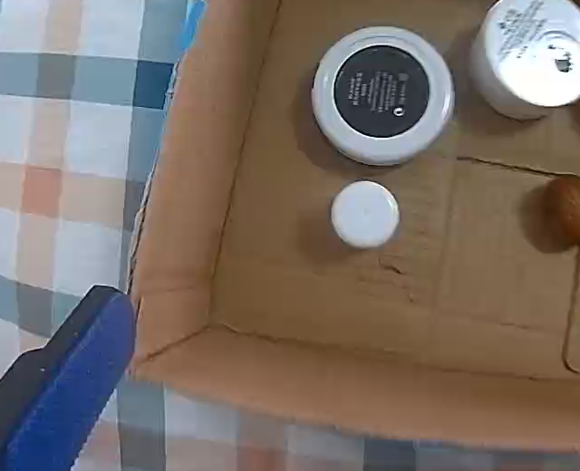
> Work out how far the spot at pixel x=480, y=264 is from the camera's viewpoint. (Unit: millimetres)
Approx. 294 millimetres.
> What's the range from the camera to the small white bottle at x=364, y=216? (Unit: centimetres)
Approx. 25.8 centimetres.
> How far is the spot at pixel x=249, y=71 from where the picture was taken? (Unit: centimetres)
Approx. 28.7 centimetres.
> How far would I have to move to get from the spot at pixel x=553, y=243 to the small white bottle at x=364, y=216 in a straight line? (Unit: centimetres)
Approx. 11.7 centimetres.
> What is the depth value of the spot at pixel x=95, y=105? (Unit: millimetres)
Approx. 321 millimetres.
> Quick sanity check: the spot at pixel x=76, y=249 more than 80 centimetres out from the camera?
No.
